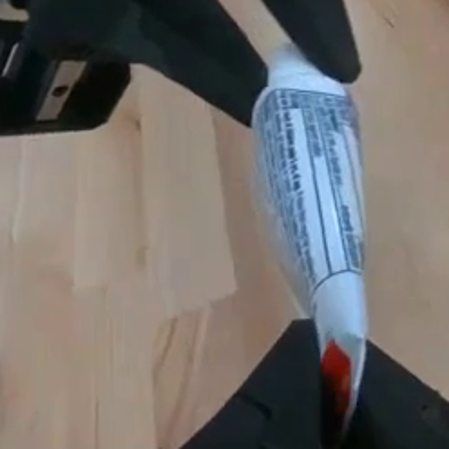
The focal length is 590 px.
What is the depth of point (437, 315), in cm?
21.9
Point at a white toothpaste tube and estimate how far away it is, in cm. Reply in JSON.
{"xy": [306, 131], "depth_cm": 11.8}
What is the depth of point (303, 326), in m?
0.101
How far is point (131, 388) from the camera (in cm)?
25.9
